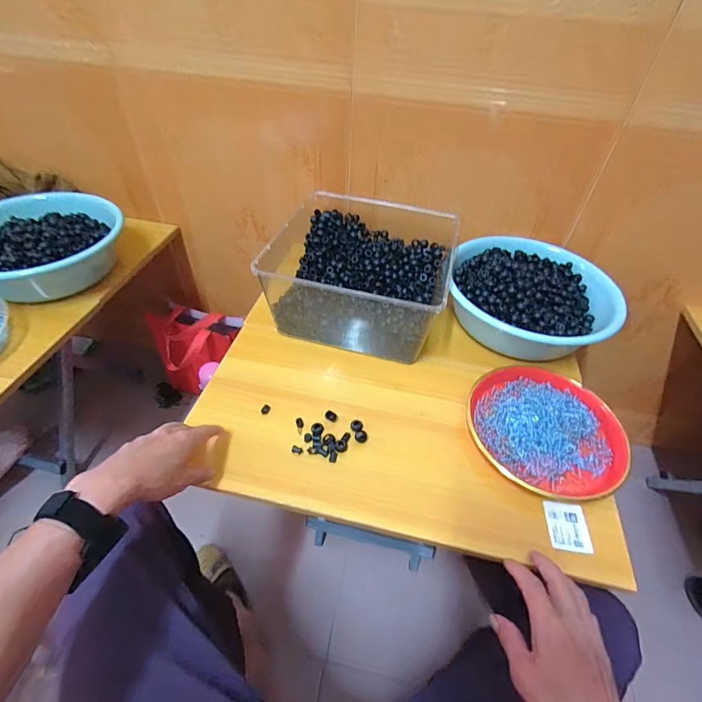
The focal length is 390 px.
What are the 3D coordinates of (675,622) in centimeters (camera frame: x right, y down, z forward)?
(69.7, 58.3, 84.8)

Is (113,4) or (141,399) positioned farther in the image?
(141,399)

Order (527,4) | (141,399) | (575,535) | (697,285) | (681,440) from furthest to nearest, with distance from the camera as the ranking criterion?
(141,399) > (681,440) > (697,285) > (527,4) > (575,535)

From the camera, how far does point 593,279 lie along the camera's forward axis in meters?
0.681

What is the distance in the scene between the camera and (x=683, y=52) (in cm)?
53.0

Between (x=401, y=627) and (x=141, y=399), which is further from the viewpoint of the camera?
(x=141, y=399)

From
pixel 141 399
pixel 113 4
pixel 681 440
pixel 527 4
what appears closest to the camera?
pixel 527 4

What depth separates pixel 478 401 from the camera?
60.8cm

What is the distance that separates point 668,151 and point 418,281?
0.434 m

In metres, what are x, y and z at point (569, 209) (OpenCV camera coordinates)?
(0.390, -0.254, 0.707)

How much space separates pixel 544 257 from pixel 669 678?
88.7 centimetres

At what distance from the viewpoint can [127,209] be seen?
2.866 ft

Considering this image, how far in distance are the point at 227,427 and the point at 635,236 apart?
0.786m

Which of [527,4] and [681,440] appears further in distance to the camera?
[681,440]

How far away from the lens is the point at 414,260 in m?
0.757

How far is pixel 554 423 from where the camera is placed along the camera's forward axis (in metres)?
0.565

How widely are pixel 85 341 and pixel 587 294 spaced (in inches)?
52.78

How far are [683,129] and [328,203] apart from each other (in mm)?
579

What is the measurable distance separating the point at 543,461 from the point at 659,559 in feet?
2.201

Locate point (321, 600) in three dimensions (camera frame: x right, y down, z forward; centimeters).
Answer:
(-6.1, 51.9, 82.1)

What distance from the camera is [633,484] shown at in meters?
0.985

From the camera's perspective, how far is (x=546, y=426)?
0.558 metres

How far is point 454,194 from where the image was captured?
0.743m
